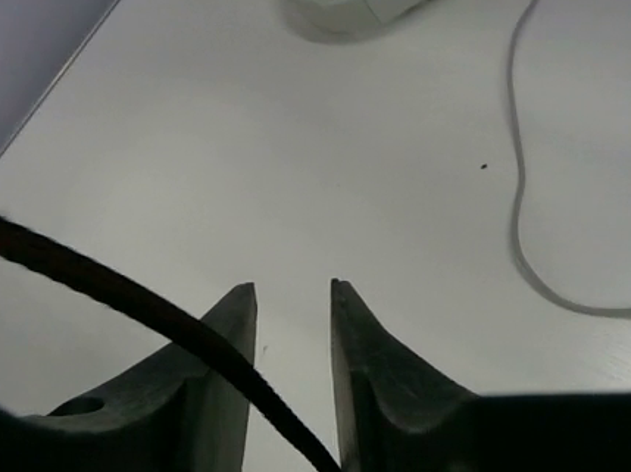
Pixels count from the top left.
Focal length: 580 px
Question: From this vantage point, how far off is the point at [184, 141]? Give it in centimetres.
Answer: Approximately 54.4 centimetres.

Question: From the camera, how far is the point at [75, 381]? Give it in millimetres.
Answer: It's roughly 474 millimetres from the lens.

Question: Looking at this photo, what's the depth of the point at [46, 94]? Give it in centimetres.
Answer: 66.7 centimetres from the camera.

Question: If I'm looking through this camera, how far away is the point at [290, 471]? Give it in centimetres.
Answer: Close to 37.7 centimetres.

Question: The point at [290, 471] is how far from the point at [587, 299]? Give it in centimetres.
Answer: That's roughly 21.5 centimetres.

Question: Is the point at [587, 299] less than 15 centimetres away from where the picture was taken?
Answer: no

